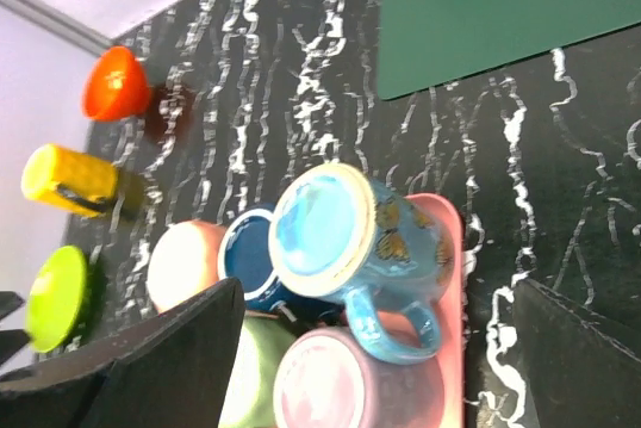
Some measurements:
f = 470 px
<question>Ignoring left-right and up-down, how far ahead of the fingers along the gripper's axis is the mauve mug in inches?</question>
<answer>0.8</answer>
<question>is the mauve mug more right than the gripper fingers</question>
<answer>no</answer>
